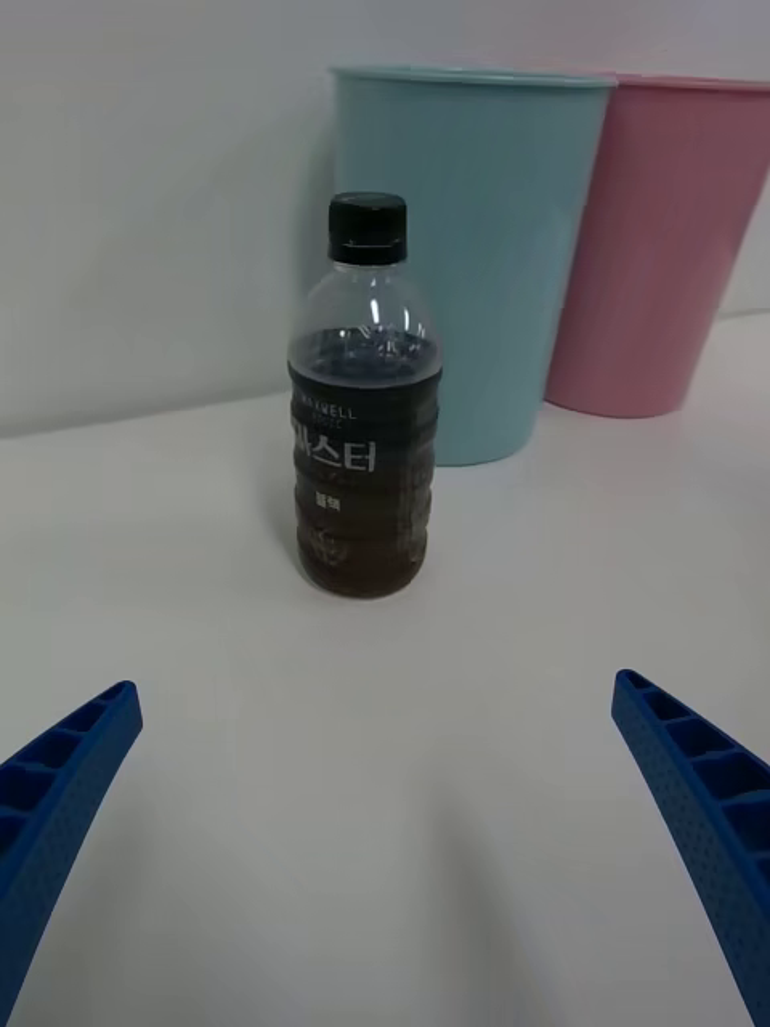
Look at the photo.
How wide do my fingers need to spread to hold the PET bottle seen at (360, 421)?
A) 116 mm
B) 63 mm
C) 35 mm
B
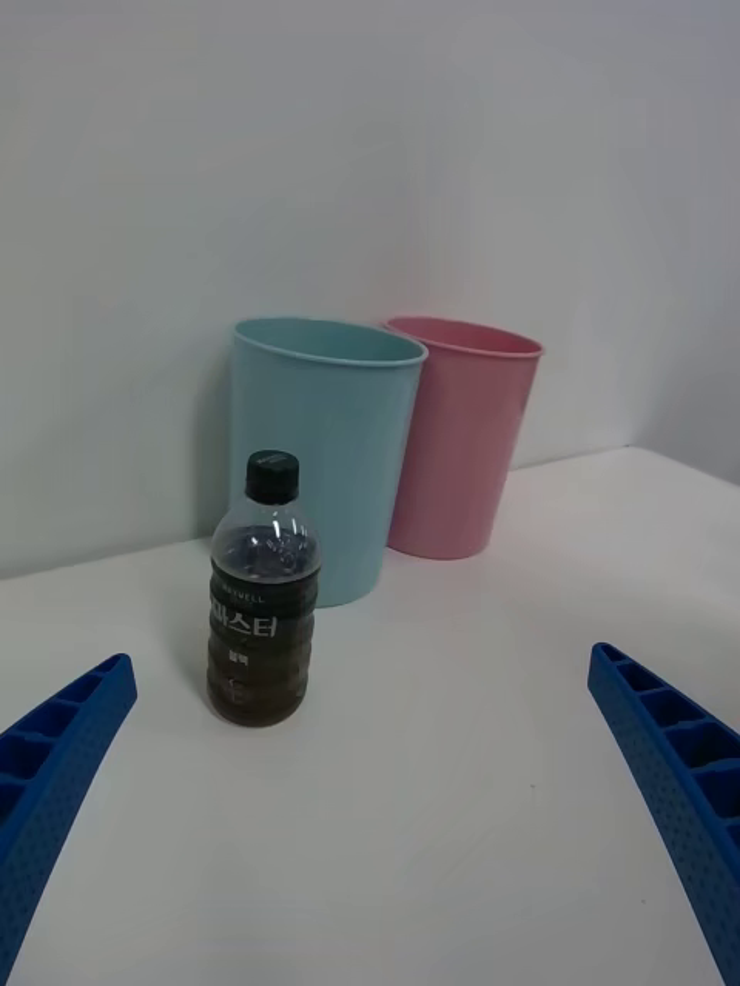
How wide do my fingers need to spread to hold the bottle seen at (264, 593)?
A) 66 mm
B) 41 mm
A
